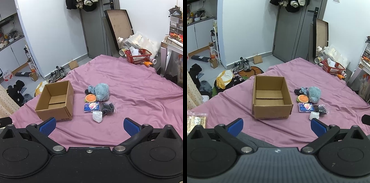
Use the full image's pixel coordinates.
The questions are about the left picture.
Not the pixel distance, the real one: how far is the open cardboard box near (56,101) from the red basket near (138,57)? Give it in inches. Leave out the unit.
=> 26.0
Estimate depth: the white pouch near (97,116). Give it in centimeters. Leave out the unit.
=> 42.4
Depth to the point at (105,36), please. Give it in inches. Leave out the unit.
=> 53.5
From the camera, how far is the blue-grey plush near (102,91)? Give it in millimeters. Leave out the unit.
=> 491
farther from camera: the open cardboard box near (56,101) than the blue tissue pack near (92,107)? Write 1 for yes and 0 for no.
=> 1
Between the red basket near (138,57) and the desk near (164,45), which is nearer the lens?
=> desk
